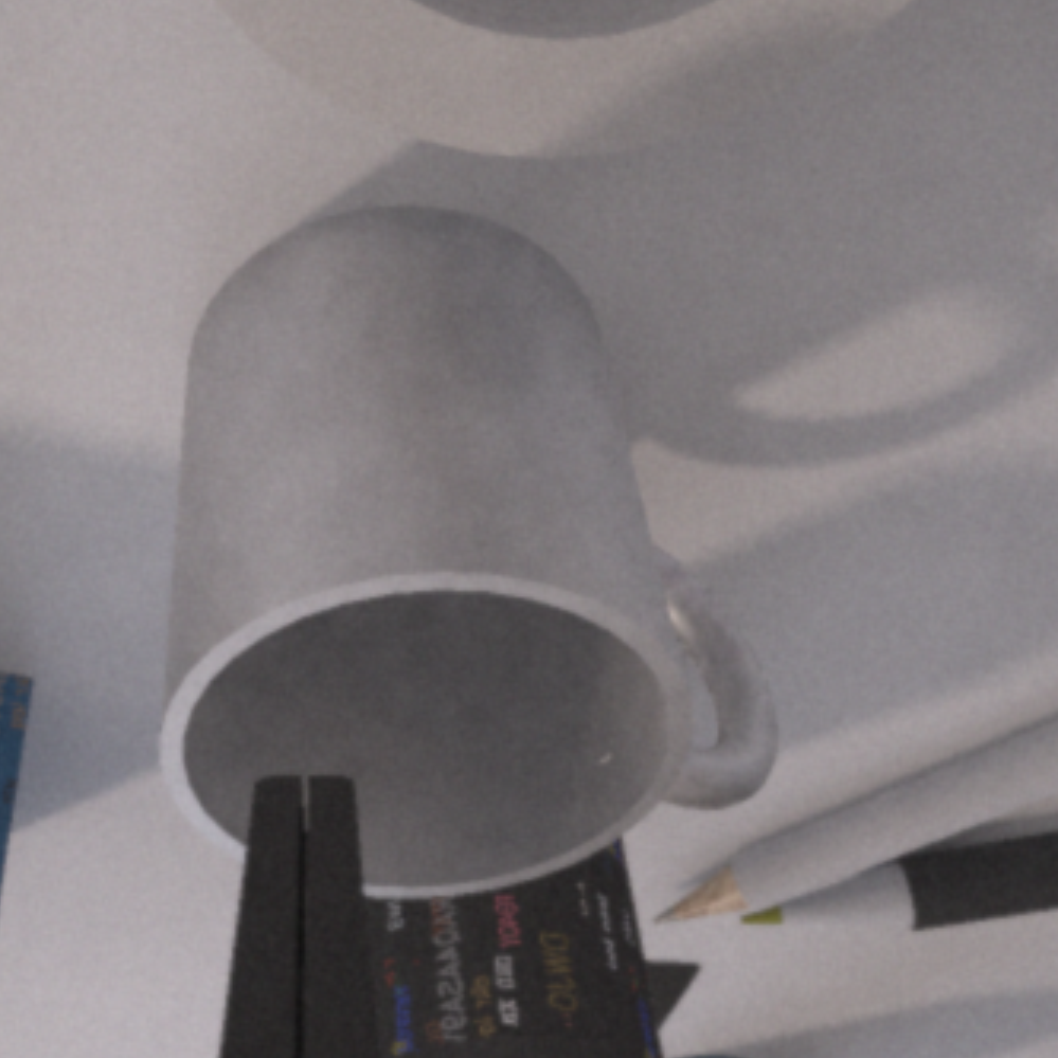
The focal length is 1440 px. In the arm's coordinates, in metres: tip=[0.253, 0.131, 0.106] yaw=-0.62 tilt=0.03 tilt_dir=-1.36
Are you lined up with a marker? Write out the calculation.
Marker: pixel (954, 799)
Spot straight below the gripper: (298, 186)
Offset right in the picture ≈ 0.142 m
Offset up in the picture ≈ -0.156 m
Picture right, in the arm's axes = (cos(yaw), sin(yaw)) = (cos(-0.62), sin(-0.62)) = (0.814, -0.581)
Picture up, in the arm's axes = (-sin(yaw), cos(yaw)) = (0.581, 0.814)
Move = offset right × picture right + offset up × picture up = 0.142 × (0.814, -0.581) + (-0.156) × (0.581, 0.814) = (0.025, -0.209) m
New position = tip + move = (0.253, 0.131) + (0.025, -0.209) = (0.278, -0.078) m
Distance to move = √(0.025² + (-0.209)²) = 0.210 m
Lined up (within 0.02 m)? 0.210 ≥ 0.02, so no
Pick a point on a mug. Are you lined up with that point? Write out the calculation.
Mug: pixel (433, 471)
Spot straight below the gripper: (298, 186)
Offset right in the picture ≈ 0.017 m
Offset up in the picture ≈ -0.004 m
Picture right, in the arm's axes = (cos(yaw), sin(yaw)) = (cos(-0.62), sin(-0.62)) = (0.814, -0.581)
Picture up, in the arm's axes = (-sin(yaw), cos(yaw)) = (0.581, 0.814)
Move = offset right × picture right + offset up × picture up = 0.017 × (0.814, -0.581) + (-0.004) × (0.581, 0.814) = (0.012, -0.013) m
New position = tip + move = (0.253, 0.131) + (0.012, -0.013) = (0.265, 0.118) m
Distance to move = √(0.012² + (-0.013)²) = 0.018 m
Lined up (within 0.02 m)? 0.018 < 0.02, so yes
